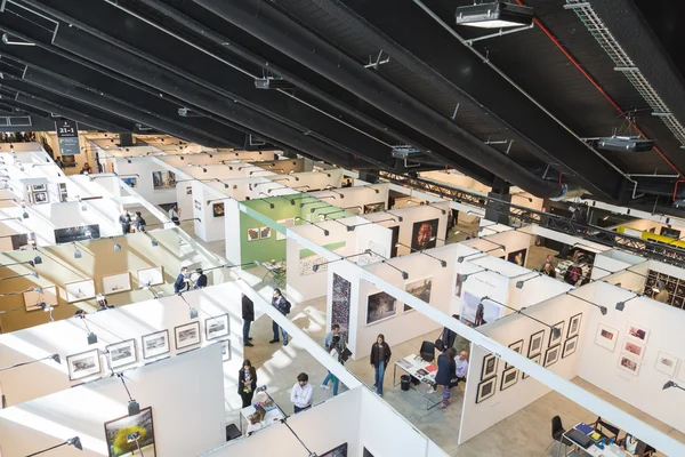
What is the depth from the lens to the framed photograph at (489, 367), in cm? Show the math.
Opposite edges: (489, 354), (485, 379)
Real size parallel to the image plane ≈ 38.6 cm
Size in pixels = √((489 - 485)² + (379 - 354)²) = 25 px
Focal length ≈ 430 px
Distance from the camera = focal length × real size / size in pixels = 430 × 38.6 / 25 = 663.9 cm
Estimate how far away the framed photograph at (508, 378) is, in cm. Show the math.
Opposite edges: (510, 367), (507, 388)
Real size parallel to the image plane ≈ 34.0 cm
Size in pixels = √((510 - 507)² + (388 - 367)²) = 21 px
Distance from the camera = focal length × real size / size in pixels = 430 × 34.0 / 21 = 696.2 cm
